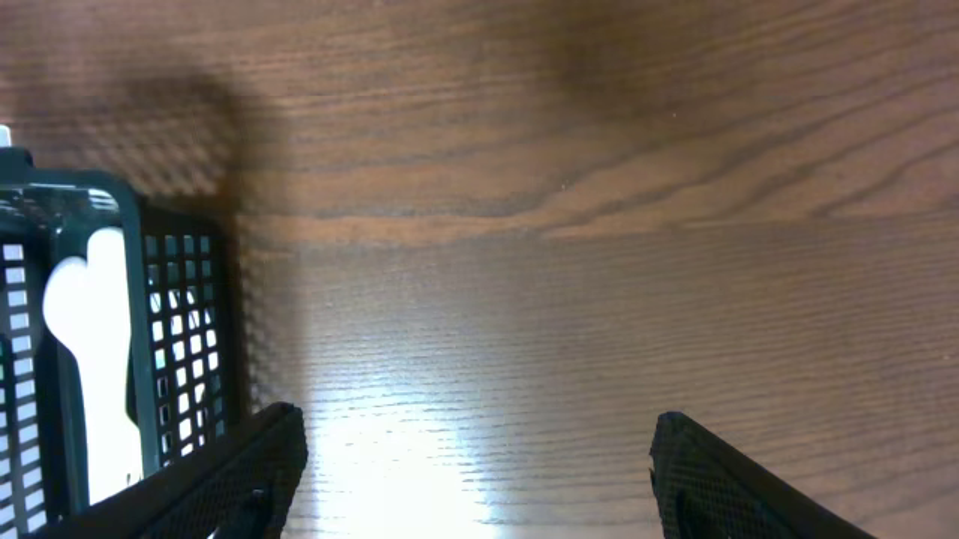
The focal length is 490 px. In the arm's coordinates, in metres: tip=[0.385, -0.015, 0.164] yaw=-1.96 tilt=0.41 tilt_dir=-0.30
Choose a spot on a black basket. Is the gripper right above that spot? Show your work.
Black basket: pixel (41, 448)
Going straight down, the gripper lands at: (488, 324)
Offset right in the picture: about -0.245 m
Offset up in the picture: about -0.070 m
Picture right, in the arm's axes = (cos(yaw), sin(yaw)) = (cos(-1.96), sin(-1.96)) = (-0.379, -0.925)
Picture up, in the arm's axes = (-sin(yaw), cos(yaw)) = (0.925, -0.379)
Move = offset right * picture right + offset up * picture up = -0.245 * (-0.379, -0.925) + (-0.070) * (0.925, -0.379) = (0.028, 0.253) m
New position = tip + move = (0.385, -0.015) + (0.028, 0.253) = (0.413, 0.238) m
Distance to move = sqrt(0.028^2 + 0.253^2) = 0.255 m
Lined up (within 0.02 m)? 0.255 >= 0.02, so no
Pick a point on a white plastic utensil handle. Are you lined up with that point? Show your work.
White plastic utensil handle: pixel (84, 297)
Going straight down, the gripper lands at: (488, 324)
Offset right in the picture: about -0.222 m
Offset up in the picture: about 0.014 m
Picture right, in the arm's axes = (cos(yaw), sin(yaw)) = (cos(-1.96), sin(-1.96)) = (-0.379, -0.925)
Picture up, in the arm's axes = (-sin(yaw), cos(yaw)) = (0.925, -0.379)
Move = offset right * picture right + offset up * picture up = -0.222 * (-0.379, -0.925) + 0.014 * (0.925, -0.379) = (0.097, 0.200) m
New position = tip + move = (0.385, -0.015) + (0.097, 0.200) = (0.482, 0.185) m
Distance to move = sqrt(0.097^2 + 0.200^2) = 0.222 m
Lined up (within 0.02 m)? 0.222 >= 0.02, so no
